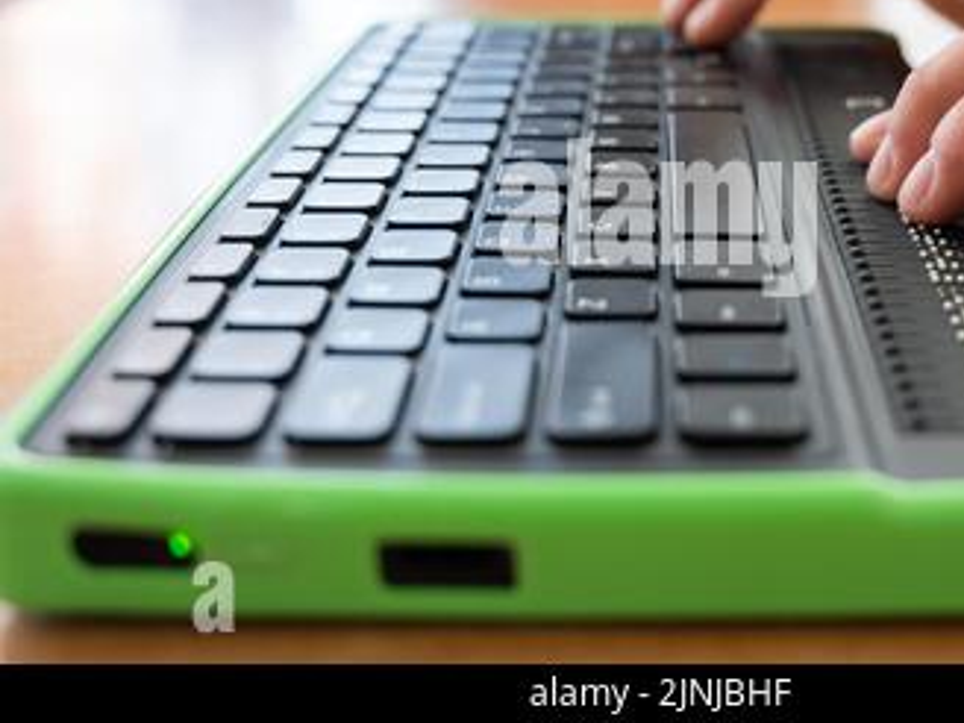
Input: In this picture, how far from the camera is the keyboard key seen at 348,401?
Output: approximately 30.1 centimetres
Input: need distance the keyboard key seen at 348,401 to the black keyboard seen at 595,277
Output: approximately 5.2 centimetres
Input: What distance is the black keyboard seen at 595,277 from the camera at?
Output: approximately 33.8 centimetres
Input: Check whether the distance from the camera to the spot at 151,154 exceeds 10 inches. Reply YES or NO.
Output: YES
